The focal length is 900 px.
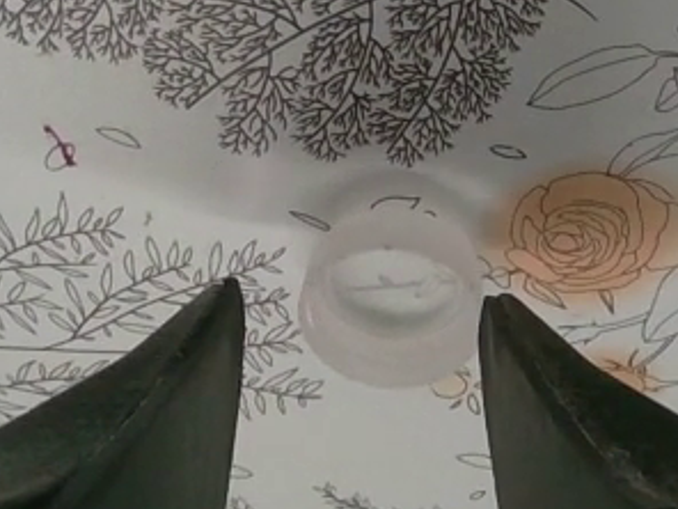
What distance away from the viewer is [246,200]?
6.33 inches

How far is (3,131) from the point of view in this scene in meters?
0.158

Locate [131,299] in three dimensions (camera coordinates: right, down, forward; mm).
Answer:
(-40, 8, 178)

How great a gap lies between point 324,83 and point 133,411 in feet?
0.230

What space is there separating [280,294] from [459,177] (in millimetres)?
43

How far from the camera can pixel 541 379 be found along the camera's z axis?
0.102m

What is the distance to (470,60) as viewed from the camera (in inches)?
5.49

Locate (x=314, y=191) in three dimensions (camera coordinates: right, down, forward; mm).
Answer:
(-4, -11, 158)

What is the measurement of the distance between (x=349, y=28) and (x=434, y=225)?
39 millimetres

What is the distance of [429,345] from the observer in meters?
0.167

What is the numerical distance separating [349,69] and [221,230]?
0.134 ft

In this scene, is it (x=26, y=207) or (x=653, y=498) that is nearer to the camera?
(x=653, y=498)

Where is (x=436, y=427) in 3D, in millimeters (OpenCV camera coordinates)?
(20, 36, 190)

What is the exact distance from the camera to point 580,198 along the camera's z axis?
0.152 meters

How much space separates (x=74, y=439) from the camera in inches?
3.37

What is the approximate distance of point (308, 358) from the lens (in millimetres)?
183

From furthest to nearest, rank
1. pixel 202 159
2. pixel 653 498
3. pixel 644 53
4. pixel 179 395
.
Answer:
pixel 202 159 → pixel 644 53 → pixel 179 395 → pixel 653 498

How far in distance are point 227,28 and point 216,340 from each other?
0.051 m

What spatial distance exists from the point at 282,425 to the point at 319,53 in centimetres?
8.7

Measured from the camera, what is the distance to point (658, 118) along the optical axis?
0.142m

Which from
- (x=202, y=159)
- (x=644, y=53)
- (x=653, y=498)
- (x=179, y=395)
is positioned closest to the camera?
(x=653, y=498)

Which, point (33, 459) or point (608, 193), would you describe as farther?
point (608, 193)

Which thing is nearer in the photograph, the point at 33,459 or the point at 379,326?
the point at 33,459
